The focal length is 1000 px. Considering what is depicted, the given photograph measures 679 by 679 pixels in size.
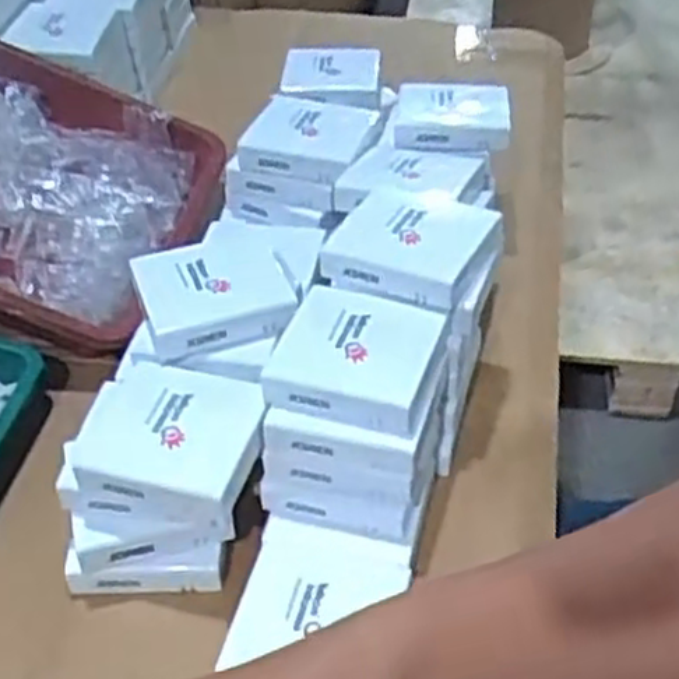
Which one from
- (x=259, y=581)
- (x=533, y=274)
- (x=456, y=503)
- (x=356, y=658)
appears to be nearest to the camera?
(x=356, y=658)

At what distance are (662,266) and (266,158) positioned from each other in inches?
49.41

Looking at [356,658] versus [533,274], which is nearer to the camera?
[356,658]

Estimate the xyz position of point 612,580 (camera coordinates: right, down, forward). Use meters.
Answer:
(0.104, 0.092, 0.378)

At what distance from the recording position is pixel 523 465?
25.06 inches

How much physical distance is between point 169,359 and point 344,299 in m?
0.11

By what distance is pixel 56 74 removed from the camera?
0.80m

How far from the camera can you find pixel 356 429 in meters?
0.53

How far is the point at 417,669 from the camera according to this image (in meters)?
0.34

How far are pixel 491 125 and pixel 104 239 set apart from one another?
0.29 m

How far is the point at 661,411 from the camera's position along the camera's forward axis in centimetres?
165.2

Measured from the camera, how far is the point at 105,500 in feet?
1.76

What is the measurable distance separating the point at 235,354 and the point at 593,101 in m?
1.74

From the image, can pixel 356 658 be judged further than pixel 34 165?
No

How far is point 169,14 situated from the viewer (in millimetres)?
967

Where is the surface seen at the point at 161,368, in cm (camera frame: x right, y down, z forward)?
(-10.1, 1.6, 57.0)

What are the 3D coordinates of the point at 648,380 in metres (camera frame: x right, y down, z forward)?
(0.514, 0.069, 1.653)

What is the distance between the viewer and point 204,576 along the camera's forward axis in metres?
0.56

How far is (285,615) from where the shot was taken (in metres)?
0.52

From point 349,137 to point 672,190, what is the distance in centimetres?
138.1

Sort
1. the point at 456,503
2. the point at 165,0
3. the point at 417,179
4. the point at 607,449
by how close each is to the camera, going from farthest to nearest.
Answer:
the point at 607,449 → the point at 165,0 → the point at 417,179 → the point at 456,503

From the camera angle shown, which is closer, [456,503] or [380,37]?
[456,503]

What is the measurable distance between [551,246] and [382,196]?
23.5cm
